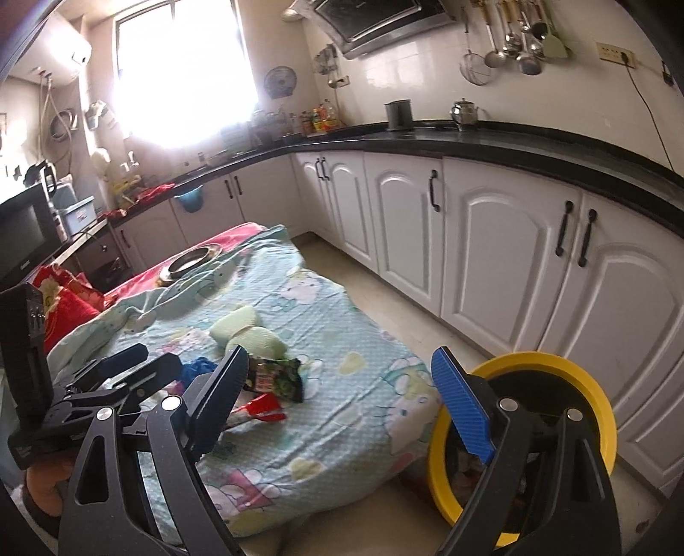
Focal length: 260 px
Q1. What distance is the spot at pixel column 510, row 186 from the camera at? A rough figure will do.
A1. roughly 48 centimeters

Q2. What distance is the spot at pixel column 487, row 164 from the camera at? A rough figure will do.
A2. roughly 50 centimeters

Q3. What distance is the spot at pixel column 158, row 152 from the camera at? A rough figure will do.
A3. roughly 153 centimeters

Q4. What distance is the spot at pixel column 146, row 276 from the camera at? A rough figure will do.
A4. roughly 65 centimeters

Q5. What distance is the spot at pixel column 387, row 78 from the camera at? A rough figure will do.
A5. roughly 121 centimeters

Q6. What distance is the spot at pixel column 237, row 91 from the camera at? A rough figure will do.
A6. roughly 161 centimeters

